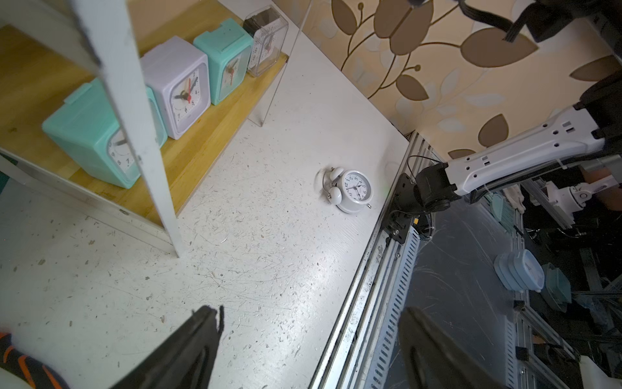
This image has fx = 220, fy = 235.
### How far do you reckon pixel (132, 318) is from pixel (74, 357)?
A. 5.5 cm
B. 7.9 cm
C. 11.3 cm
A.

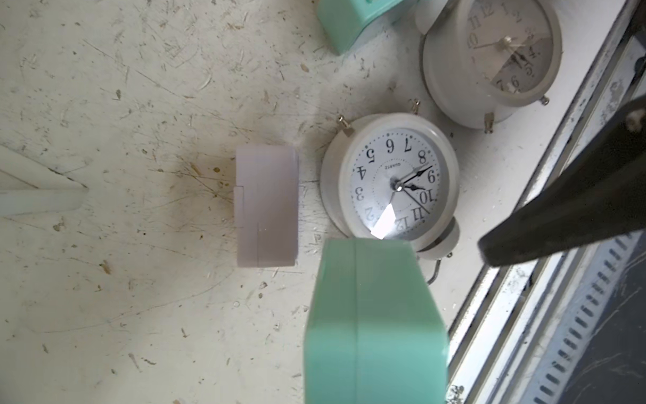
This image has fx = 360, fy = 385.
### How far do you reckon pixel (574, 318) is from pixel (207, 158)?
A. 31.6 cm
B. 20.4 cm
A.

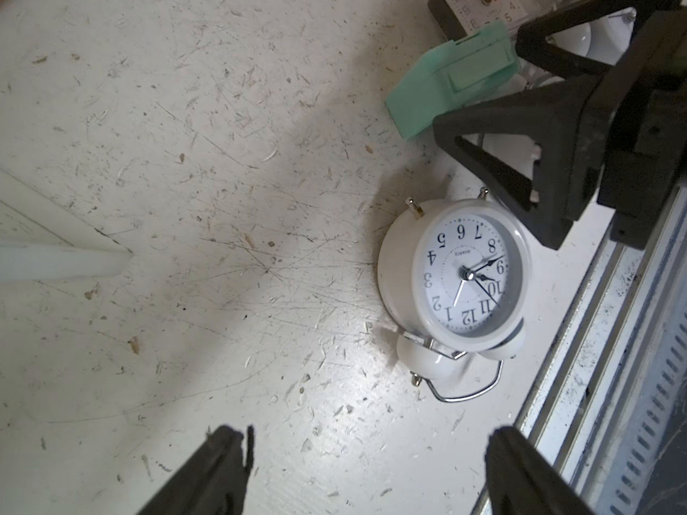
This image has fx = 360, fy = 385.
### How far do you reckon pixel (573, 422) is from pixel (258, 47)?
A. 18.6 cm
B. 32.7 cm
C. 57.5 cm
B.

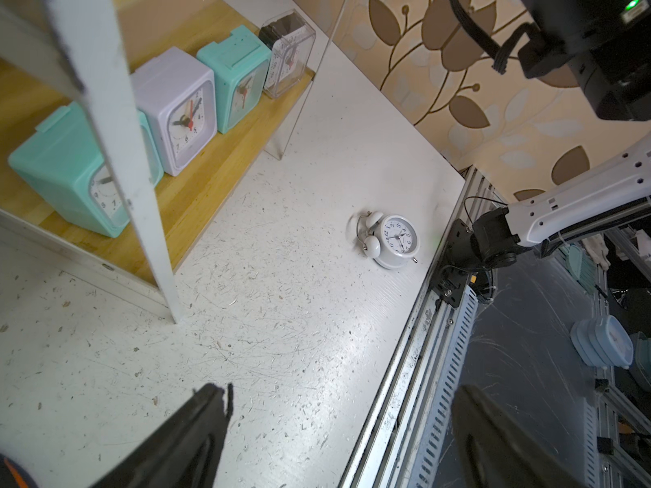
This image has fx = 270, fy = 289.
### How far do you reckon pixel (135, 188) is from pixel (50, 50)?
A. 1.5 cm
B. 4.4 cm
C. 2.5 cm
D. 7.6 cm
B.

